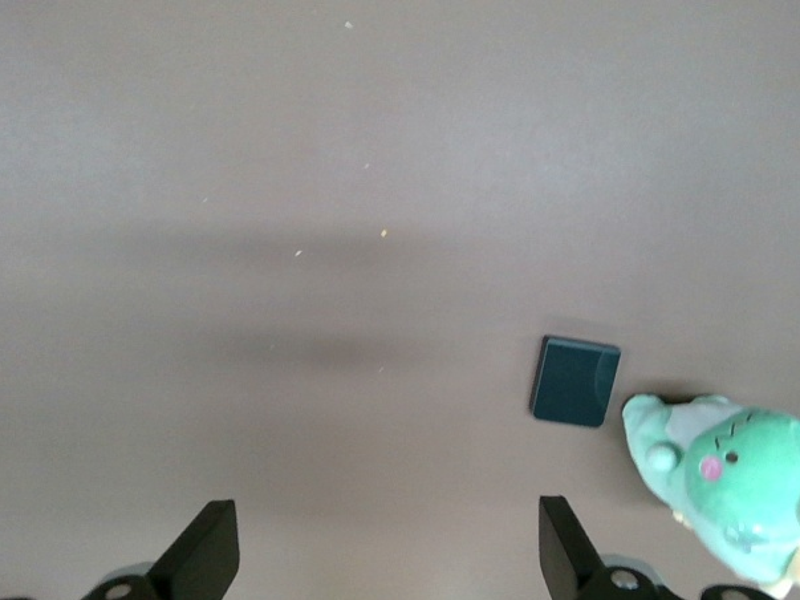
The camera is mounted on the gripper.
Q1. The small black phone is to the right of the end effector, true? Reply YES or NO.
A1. YES.

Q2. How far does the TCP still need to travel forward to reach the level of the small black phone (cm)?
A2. 32.7 centimetres.

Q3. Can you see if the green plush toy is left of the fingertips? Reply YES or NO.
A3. NO.

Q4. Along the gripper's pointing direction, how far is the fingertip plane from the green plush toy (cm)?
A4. 17.3 centimetres.

